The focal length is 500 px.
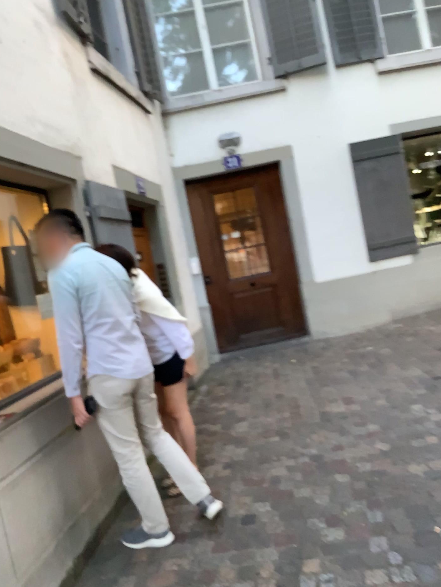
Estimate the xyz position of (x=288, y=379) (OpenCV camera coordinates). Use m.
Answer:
(0.64, 0.81, 4.75)

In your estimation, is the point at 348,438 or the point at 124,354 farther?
the point at 348,438

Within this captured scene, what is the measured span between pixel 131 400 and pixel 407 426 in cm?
181

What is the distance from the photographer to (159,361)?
300cm

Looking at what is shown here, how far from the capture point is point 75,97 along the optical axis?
11.1 ft

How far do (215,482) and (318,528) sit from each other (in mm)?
826

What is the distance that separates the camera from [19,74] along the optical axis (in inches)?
106

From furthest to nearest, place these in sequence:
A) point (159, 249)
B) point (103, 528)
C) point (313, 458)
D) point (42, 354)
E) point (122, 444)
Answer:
point (159, 249)
point (42, 354)
point (313, 458)
point (103, 528)
point (122, 444)

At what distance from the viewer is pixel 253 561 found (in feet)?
7.35

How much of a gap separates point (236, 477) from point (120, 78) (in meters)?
3.27

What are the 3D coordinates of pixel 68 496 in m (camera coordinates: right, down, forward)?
(-0.73, 0.98, 2.43)

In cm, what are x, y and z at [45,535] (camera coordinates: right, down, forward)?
(-77, 106, 222)

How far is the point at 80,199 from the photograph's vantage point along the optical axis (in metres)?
3.26

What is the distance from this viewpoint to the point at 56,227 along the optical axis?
248cm

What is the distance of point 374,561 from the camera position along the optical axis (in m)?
2.08

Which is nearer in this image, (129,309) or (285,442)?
(129,309)

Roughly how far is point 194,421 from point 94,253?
2127 mm

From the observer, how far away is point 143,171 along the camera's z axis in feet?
14.4

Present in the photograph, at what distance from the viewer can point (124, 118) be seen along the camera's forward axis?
14.1 feet

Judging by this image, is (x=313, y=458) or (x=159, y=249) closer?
(x=313, y=458)

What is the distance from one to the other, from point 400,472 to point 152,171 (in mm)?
3293

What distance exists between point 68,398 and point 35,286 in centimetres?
125

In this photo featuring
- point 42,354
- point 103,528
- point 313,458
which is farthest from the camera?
point 42,354
